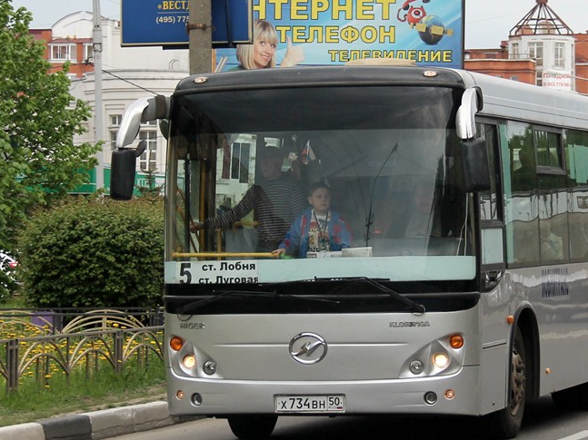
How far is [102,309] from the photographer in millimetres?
18354

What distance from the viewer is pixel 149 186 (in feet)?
105

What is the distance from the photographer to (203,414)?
37.4 ft

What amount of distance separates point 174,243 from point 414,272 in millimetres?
1797

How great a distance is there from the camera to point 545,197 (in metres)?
12.9

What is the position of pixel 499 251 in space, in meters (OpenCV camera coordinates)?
(1.51, 0.23, 11.64)

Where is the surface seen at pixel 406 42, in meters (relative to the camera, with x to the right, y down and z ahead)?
(3.21, -5.09, 45.31)

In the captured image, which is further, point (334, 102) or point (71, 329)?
point (71, 329)

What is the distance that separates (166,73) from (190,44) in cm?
6355

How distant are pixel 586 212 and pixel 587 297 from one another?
753mm

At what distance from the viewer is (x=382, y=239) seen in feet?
36.1

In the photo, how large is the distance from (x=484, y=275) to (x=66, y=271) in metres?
9.58

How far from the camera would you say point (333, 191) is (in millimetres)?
11102

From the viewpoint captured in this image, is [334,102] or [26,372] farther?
[26,372]

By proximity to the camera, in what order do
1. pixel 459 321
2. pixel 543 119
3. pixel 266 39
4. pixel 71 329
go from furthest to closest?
pixel 266 39 → pixel 71 329 → pixel 543 119 → pixel 459 321

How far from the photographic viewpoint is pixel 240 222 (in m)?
11.3

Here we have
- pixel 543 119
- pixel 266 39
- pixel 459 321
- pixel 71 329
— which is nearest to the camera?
pixel 459 321

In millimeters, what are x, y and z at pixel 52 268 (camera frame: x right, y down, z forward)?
(-2984, 604, 19924)

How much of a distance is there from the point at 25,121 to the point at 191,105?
26520 millimetres

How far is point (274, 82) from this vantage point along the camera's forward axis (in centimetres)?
1146

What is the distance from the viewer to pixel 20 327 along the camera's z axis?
1843 centimetres

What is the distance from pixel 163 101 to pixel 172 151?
1.24 ft

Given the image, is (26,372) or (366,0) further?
(366,0)
